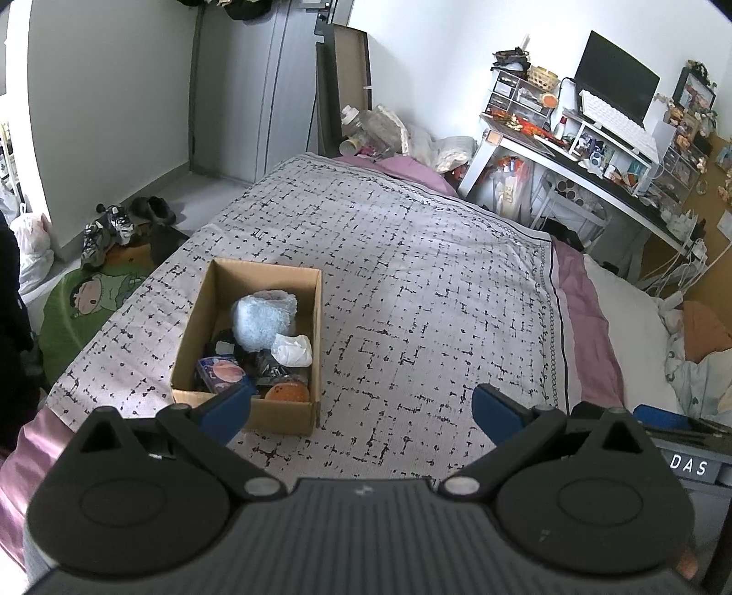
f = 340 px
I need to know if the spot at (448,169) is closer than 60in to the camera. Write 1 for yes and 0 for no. 1
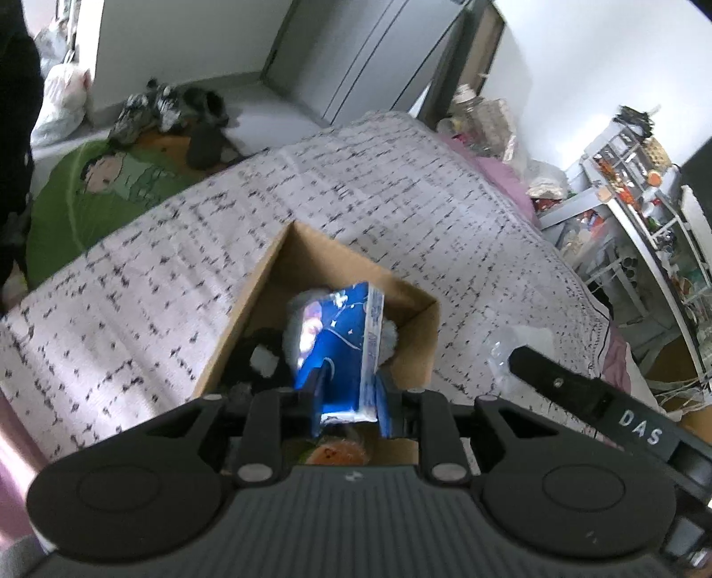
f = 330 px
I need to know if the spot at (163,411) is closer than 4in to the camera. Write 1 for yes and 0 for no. 0
